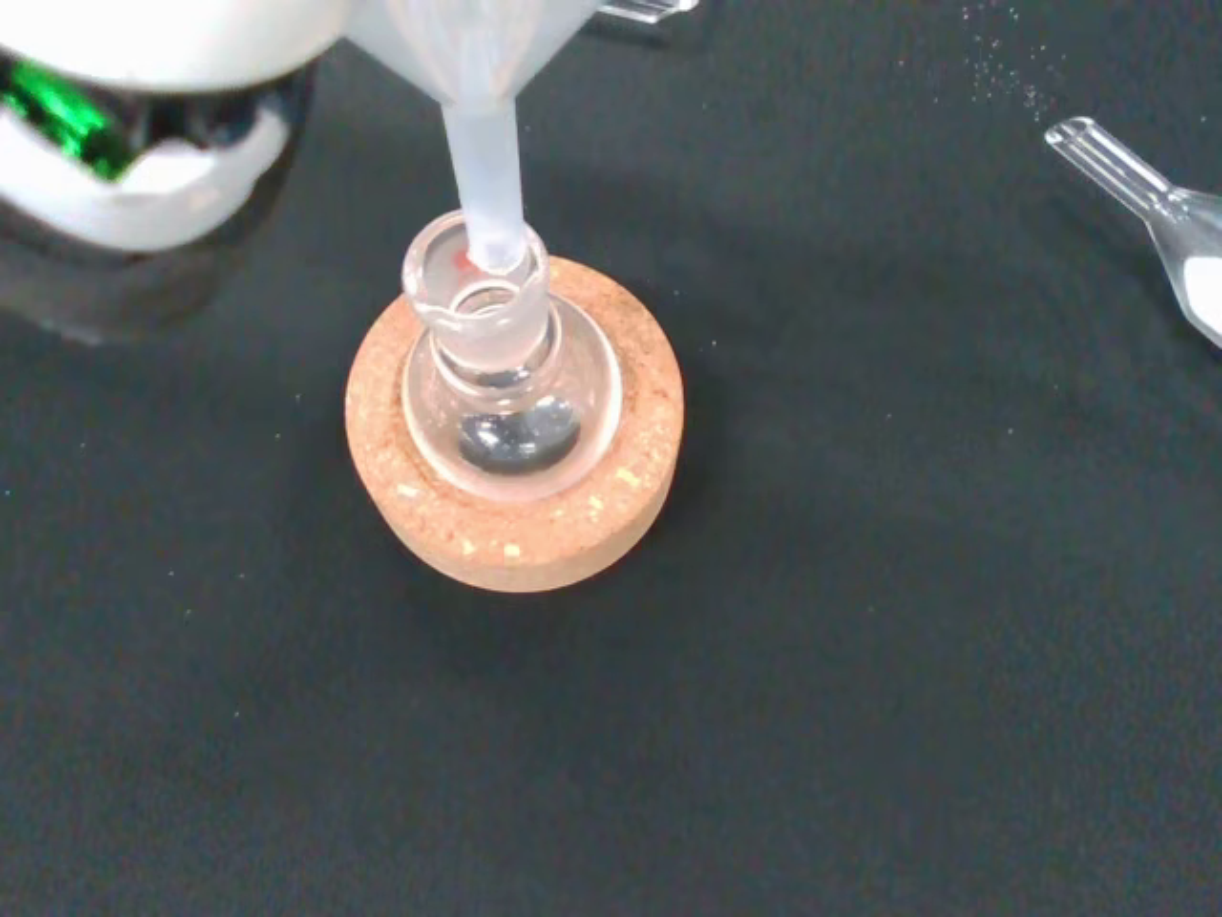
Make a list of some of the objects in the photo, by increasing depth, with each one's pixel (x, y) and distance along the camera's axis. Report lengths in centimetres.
- clear glass flask: [510, 392]; 24.6 cm
- cork ring stand: [566, 537]; 26.3 cm
- clear glass weighing funnel: [1184, 226]; 31.0 cm

